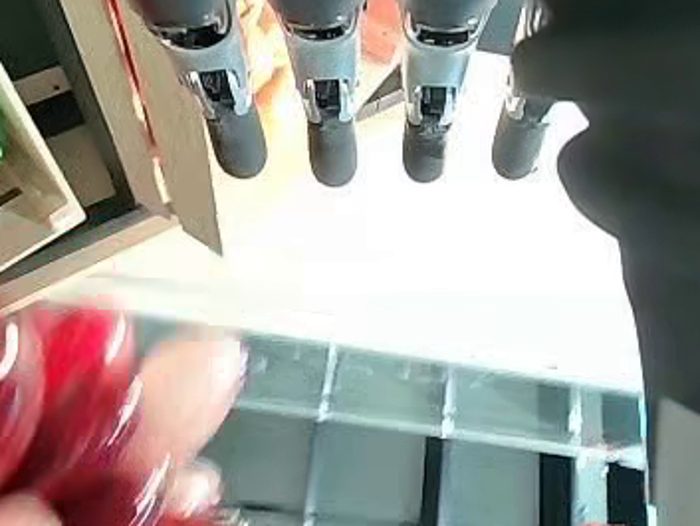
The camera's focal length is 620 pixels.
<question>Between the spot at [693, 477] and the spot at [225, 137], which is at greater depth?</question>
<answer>The spot at [225, 137] sits farther back.</answer>
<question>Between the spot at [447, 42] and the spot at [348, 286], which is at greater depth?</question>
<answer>The spot at [348, 286] sits farther back.</answer>
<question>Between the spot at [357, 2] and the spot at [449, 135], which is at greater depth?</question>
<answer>The spot at [449, 135] sits farther back.</answer>
